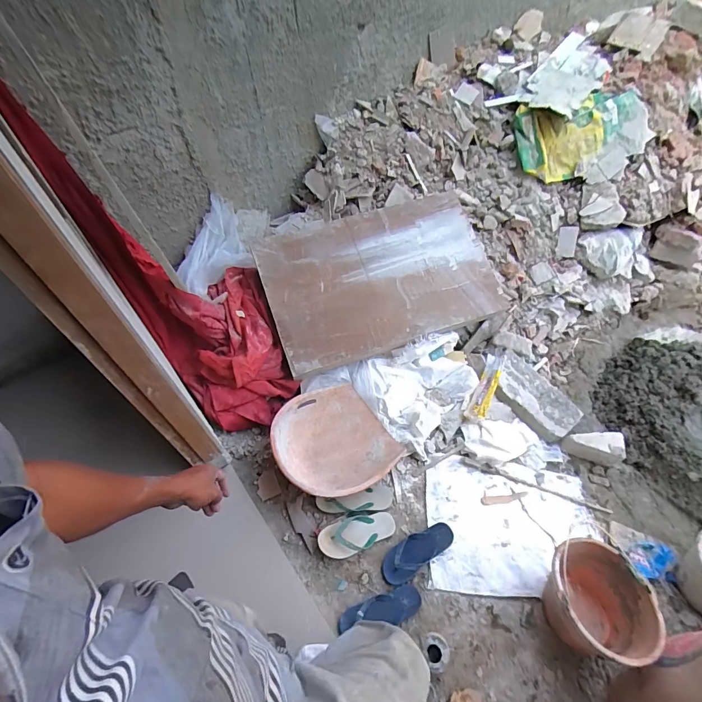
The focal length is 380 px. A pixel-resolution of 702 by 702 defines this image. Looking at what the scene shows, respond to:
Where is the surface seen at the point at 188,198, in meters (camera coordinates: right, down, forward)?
(-0.678, -0.636, 1.592)

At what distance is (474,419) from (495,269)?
0.728 m

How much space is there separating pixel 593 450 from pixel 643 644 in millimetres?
592

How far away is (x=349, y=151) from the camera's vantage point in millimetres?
1796

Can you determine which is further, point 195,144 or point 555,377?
point 555,377

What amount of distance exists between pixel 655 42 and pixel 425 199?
123.1 cm

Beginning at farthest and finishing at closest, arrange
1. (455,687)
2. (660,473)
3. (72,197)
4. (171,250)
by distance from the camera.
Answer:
(171,250)
(660,473)
(72,197)
(455,687)

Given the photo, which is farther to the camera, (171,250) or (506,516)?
(171,250)

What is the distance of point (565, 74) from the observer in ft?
5.941

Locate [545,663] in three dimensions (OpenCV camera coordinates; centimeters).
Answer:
(55.8, 89.6, 109.8)

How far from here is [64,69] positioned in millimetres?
1142

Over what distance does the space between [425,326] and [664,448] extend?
100.0 centimetres

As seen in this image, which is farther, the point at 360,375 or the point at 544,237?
the point at 544,237

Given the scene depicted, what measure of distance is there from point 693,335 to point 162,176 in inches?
96.75

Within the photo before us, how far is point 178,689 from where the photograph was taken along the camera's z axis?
30.5 centimetres

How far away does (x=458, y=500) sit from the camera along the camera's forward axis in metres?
1.334

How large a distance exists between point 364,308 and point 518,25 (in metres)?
1.685

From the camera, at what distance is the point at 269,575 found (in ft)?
4.025

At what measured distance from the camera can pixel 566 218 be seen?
1.800m

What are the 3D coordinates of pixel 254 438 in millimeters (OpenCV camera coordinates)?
(-365, 331, 1453)

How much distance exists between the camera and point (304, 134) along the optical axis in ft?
5.730

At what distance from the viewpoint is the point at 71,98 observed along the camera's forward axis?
1190mm

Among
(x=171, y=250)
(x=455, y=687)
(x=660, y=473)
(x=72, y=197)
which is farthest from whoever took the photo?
(x=171, y=250)
